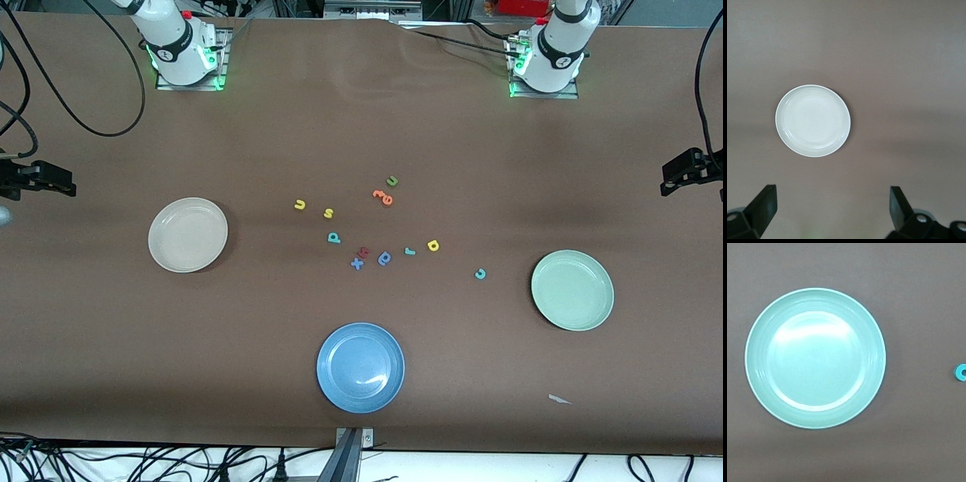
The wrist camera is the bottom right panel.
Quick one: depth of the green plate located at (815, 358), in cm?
55.1 cm, roughly.
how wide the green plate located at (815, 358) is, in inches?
About 7.9 in.
